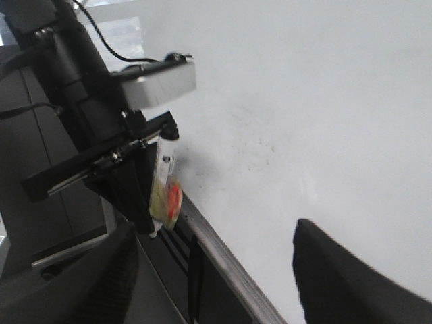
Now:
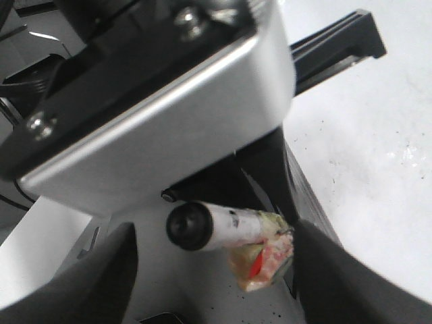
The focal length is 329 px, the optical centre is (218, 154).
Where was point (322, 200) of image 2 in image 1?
[195, 202]
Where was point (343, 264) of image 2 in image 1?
on the gripper
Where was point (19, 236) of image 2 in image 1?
out of view
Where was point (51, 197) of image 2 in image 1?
moved
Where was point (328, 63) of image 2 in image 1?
moved
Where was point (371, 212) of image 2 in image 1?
[226, 200]
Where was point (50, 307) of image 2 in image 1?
on the gripper
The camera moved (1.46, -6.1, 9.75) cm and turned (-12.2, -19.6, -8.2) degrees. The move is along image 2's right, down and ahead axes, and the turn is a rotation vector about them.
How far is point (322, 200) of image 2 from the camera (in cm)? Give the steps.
Match in image 1: (195, 202)
Lens distortion: small
Without the rotation = (195, 202) rotated by (12.2, 19.6, 8.2) degrees = (308, 136)
Parallax in y = 136 - 200 = -64 px
Pixels from centre = 136 - 154 = -18 px
Depth = (focal length * move down - pixels from centre * move ahead) / parallax = (329 * (-6.1) - (-18) * 9.75) / (-64) = (-2006.9 - (-175.5)) / (-64) = -1831.4 / (-64) = 28.6 cm
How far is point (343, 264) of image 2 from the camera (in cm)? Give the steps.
Match in image 1: it moves with the camera, so can't triangulate
Depth by eye: about 8.4 cm
